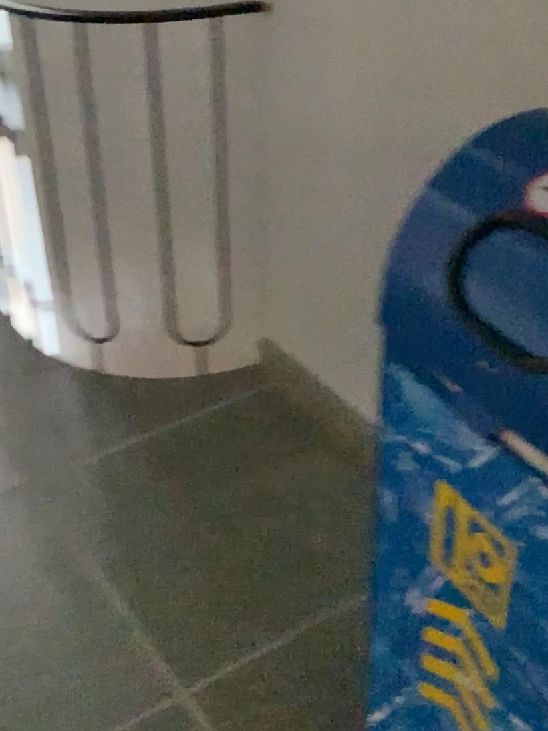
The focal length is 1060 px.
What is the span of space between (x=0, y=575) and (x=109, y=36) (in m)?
1.63

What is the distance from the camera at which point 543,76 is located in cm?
162

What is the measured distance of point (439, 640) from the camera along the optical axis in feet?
4.30

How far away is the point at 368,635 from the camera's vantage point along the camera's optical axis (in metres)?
1.69

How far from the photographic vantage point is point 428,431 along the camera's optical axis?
117 cm

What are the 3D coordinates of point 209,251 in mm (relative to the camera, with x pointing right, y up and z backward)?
(-176, 313, -2888)

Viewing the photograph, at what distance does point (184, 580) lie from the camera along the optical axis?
2.10 meters

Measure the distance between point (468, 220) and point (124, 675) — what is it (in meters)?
1.17

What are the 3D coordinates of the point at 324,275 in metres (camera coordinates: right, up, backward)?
(0.11, 0.20, -2.39)

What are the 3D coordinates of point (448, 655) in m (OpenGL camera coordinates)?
(0.21, -0.35, -1.31)

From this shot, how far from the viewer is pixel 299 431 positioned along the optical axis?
97.2 inches

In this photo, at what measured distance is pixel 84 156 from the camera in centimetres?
346

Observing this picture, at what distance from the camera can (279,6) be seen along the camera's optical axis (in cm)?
220

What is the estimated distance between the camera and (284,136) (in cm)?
232

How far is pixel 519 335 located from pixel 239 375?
168cm

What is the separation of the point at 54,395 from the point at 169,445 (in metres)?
0.36
